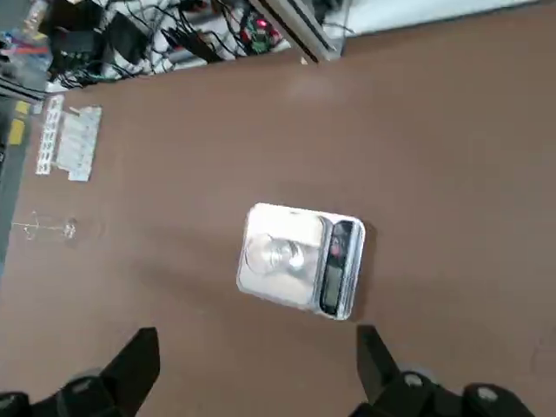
(1) How far ahead of your fingertips is the balance, counting only the way the gripper faces?
Solution: The balance: 0.345 m.
(2) Sighting down the gripper, is the balance within 0.03 m of that line?
Solution: no
